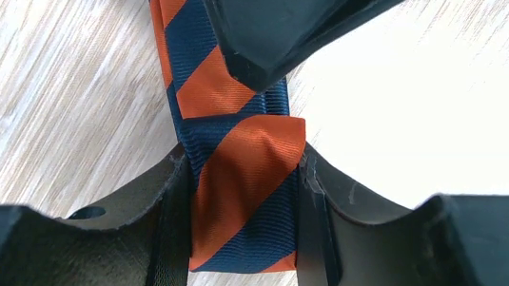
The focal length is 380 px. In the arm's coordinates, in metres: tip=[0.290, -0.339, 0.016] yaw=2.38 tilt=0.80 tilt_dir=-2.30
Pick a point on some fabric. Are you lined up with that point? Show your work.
Fabric: at (244, 143)
Spot straight below the gripper: (245, 139)
Offset right in the picture ≈ 0.002 m
Offset up in the picture ≈ 0.006 m
Picture right, in the arm's axes = (cos(yaw), sin(yaw)) = (cos(2.38), sin(2.38)) = (-0.724, 0.690)
Picture up, in the arm's axes = (-sin(yaw), cos(yaw)) = (-0.690, -0.724)
Move = offset right × picture right + offset up × picture up = 0.002 × (-0.724, 0.690) + 0.006 × (-0.690, -0.724) = (-0.006, -0.003) m
Goal = tip + move = (0.290, -0.339) + (-0.006, -0.003) = (0.284, -0.342) m
Length of the move = √((-0.006)² + (-0.003)²) = 0.007 m
Lined up (within 0.02 m)? 0.007 < 0.02, so yes
